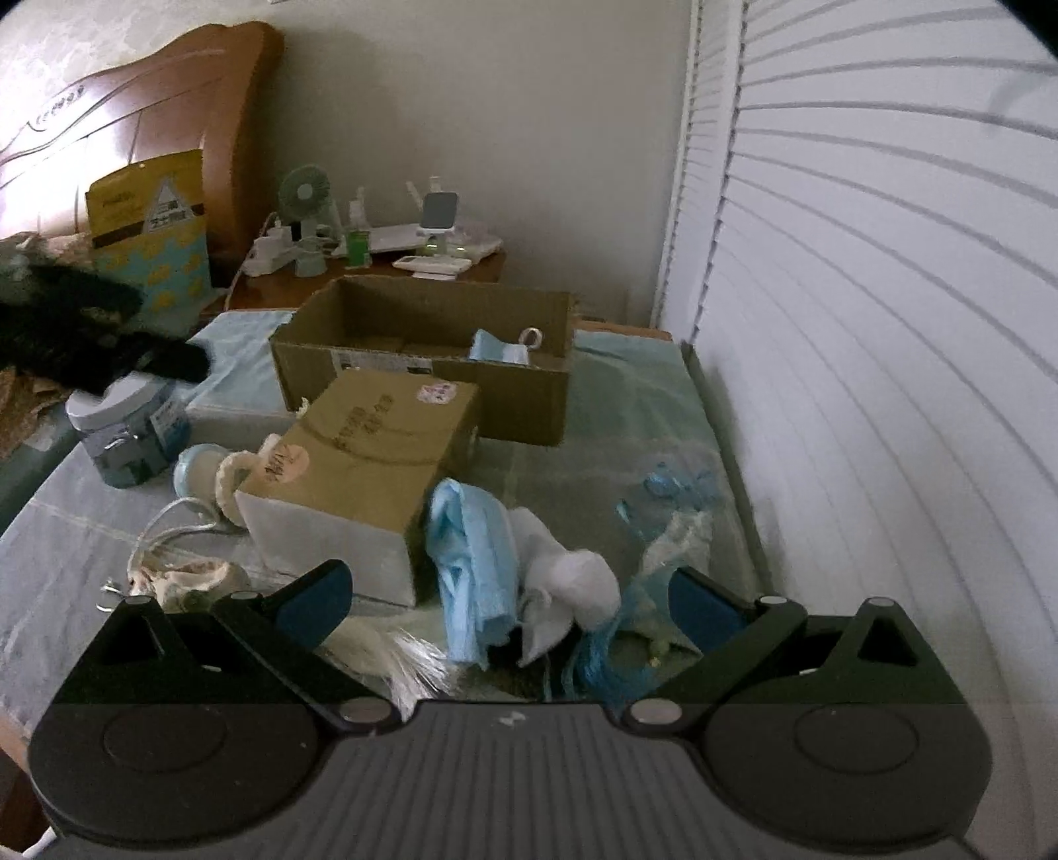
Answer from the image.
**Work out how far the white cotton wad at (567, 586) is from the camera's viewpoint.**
The z-distance from the camera to the white cotton wad at (567, 586) is 20.5 centimetres.

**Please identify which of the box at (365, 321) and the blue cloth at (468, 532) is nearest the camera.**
Between the blue cloth at (468, 532) and the box at (365, 321), the nearer to the camera turns out to be the blue cloth.

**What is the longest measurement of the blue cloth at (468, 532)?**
The estimated length of the blue cloth at (468, 532) is 7.4 centimetres.

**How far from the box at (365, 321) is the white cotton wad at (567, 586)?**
The direct distance between the white cotton wad at (567, 586) and the box at (365, 321) works out to 34.8 centimetres.

